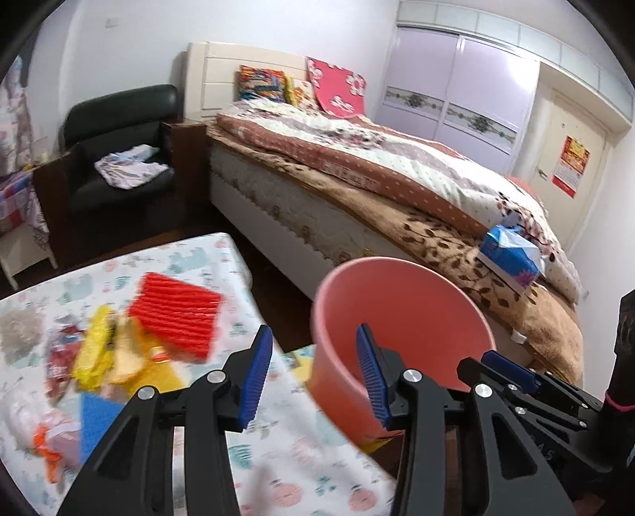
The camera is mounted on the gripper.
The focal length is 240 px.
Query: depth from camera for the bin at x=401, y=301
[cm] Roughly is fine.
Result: 35cm
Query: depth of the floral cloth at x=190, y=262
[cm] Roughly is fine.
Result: 29cm
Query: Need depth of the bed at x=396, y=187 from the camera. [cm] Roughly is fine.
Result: 53cm
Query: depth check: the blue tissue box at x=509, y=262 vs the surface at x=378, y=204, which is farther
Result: The surface at x=378, y=204
